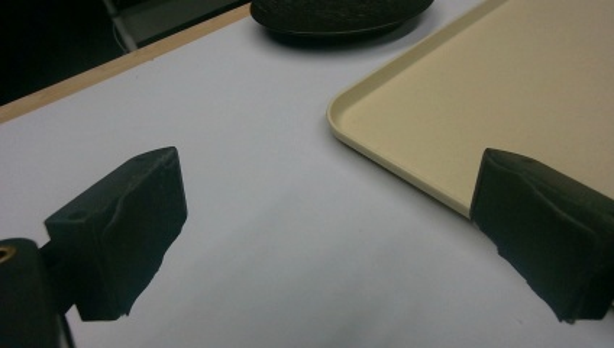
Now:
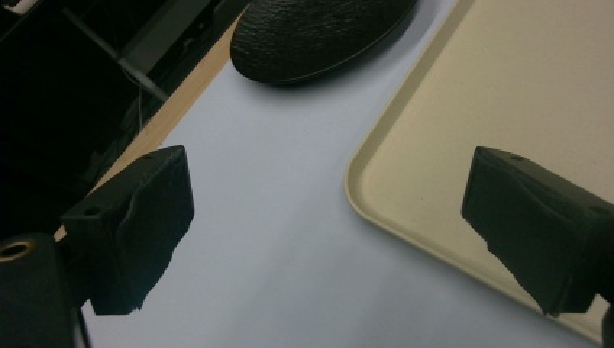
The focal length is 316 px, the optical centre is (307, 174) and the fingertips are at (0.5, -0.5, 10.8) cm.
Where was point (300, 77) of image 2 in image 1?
[310, 32]
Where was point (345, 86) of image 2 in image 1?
[346, 56]
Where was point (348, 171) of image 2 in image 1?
[335, 101]
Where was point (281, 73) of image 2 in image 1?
[293, 23]
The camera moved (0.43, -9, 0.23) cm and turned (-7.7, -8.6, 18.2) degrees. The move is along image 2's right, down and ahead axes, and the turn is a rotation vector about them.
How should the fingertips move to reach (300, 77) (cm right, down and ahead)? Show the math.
Same point in image 1: (310, 32)
Lens distortion: small
Without the rotation = (310, 32) rotated by (7.7, 8.6, -18.2) degrees = (304, -23)
Shift in y = -23 - 77 = -100 px
Pixels from centre = -23 - 174 = -197 px
Depth = (focal length * move down - pixels from centre * move ahead) / shift = (316 * (-9) - (-197) * 0.23) / (-100) = (-2844 - (-45.31)) / (-100) = -2798.69 / (-100) = 28.0 cm
Right of the camera = (x - centre x) * depth / focal length = (300 - 307) * 28.0 / 316 = -0.6 cm
Down from the camera = (y - centre y) * depth / focal length = (77 - 174) * 28.0 / 316 = -8.6 cm
Offset = (right, down, depth) - fingertips = (-0.6, -8.6, 28.0) - (0.5, -0.5, 10.8) = (-1.1, -8.1, 17.2) cm
Between the fingers? no
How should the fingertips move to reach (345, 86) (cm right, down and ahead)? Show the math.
Same point in image 1: (346, 56)
Lens distortion: small
Without the rotation = (346, 56) rotated by (7.7, 8.6, -18.2) degrees = (349, -13)
Shift in y = -13 - 86 = -99 px
Pixels from centre = -13 - 174 = -187 px
Depth = (focal length * move down - pixels from centre * move ahead) / shift = (316 * (-9) - (-187) * 0.23) / (-99) = (-2844 - (-43.01)) / (-99) = -2800.99 / (-99) = 28.3 cm
Right of the camera = (x - centre x) * depth / focal length = (345 - 307) * 28.3 / 316 = 3.4 cm
Down from the camera = (y - centre y) * depth / focal length = (86 - 174) * 28.3 / 316 = -7.9 cm
Offset = (right, down, depth) - fingertips = (3.4, -7.9, 28.3) - (0.5, -0.5, 10.8) = (2.9, -7.4, 17.5) cm
Between the fingers? no
